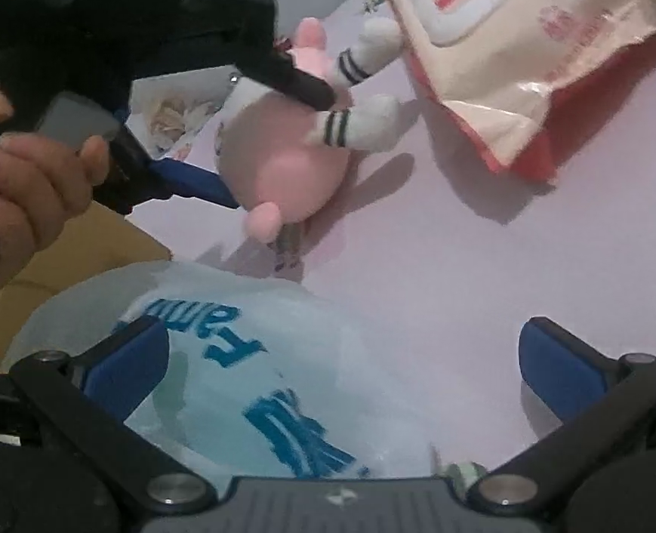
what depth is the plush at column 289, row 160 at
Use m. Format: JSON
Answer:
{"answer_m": 0.279}
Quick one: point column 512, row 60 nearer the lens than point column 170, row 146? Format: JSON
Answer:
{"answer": true}
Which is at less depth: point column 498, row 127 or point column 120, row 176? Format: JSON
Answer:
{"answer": "point column 498, row 127"}
